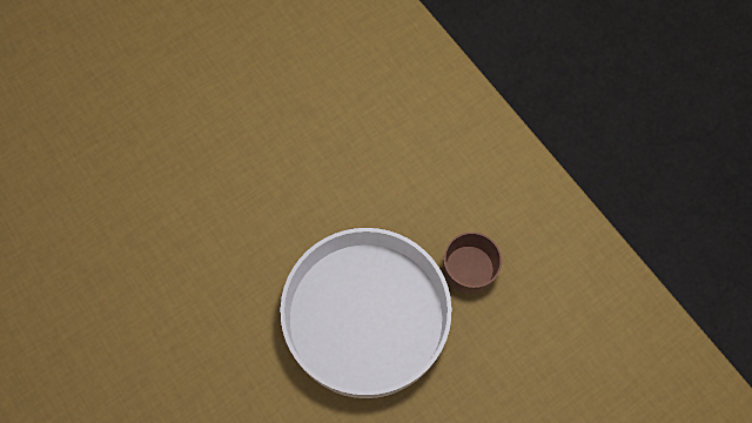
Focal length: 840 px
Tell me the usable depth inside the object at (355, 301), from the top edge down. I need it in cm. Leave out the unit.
3.0
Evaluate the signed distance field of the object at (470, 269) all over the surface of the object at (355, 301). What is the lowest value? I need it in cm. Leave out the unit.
0.6
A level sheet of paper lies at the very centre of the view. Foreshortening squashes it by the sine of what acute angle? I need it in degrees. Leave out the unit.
69
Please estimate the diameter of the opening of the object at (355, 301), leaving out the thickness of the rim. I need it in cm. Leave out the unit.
13.5
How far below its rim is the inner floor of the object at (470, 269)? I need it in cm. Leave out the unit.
2.7
